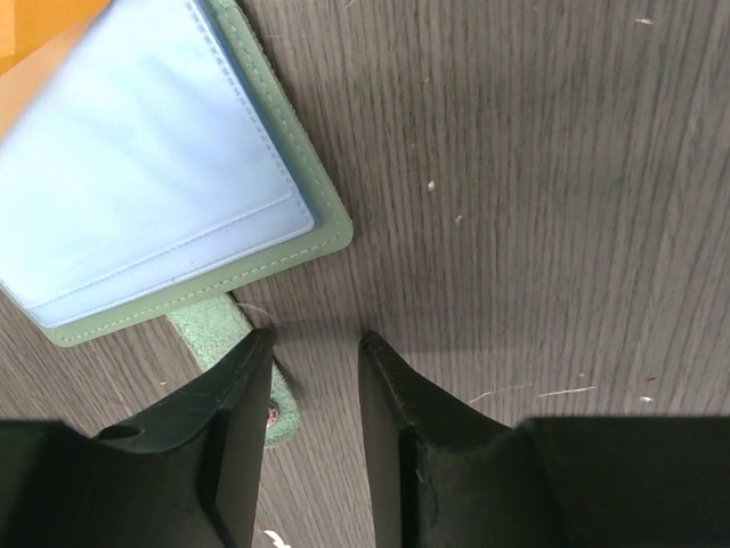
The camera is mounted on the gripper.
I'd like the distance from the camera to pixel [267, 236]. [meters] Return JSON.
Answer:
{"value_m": 0.117}
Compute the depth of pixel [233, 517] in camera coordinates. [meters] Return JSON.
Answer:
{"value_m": 0.080}
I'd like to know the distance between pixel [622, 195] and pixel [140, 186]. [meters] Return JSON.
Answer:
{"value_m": 0.113}
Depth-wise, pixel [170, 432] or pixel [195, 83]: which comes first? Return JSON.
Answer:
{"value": "pixel [170, 432]"}
